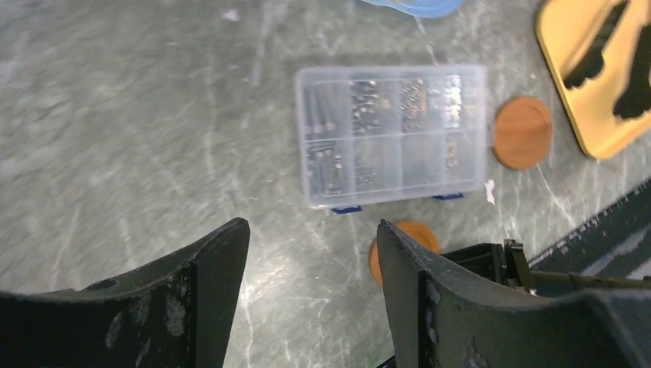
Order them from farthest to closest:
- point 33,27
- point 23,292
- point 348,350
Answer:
point 348,350
point 23,292
point 33,27

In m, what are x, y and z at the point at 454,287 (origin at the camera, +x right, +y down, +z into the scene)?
(0.029, 0.023, 0.074)

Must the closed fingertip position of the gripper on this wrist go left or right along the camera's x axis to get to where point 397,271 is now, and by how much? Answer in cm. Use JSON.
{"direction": "right", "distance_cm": 3.0}

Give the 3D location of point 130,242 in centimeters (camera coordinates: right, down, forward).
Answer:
(-19.3, 5.6, 32.7)

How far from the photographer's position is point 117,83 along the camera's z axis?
0.305 metres

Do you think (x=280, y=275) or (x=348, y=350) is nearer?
(x=280, y=275)

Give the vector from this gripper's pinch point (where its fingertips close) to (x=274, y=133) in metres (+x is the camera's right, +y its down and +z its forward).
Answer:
(-0.046, -0.072, 0.196)

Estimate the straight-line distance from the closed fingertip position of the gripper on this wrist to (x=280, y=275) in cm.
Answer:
23.8

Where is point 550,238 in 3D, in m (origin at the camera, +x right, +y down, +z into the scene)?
(0.312, 0.073, 0.452)

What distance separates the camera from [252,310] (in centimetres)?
36.7

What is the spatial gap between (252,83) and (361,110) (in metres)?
0.112

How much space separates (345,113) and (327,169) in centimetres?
5.8

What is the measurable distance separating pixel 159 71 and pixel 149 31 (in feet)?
0.119

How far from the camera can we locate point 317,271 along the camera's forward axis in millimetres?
378

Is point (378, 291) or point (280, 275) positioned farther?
point (378, 291)

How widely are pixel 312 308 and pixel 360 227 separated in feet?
0.360

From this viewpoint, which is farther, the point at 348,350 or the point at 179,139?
the point at 348,350

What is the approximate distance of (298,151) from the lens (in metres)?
0.354

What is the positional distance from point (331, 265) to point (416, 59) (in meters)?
0.253

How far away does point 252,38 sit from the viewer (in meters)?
0.328

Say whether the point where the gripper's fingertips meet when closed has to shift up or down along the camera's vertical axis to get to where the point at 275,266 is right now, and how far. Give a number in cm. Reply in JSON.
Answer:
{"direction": "down", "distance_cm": 7.1}

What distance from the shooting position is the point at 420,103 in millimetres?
339

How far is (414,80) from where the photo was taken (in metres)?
0.334

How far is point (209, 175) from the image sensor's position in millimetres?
336

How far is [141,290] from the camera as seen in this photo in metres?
0.069

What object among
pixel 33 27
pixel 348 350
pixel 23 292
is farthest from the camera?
pixel 348 350

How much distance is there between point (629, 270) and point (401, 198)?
1.372 ft
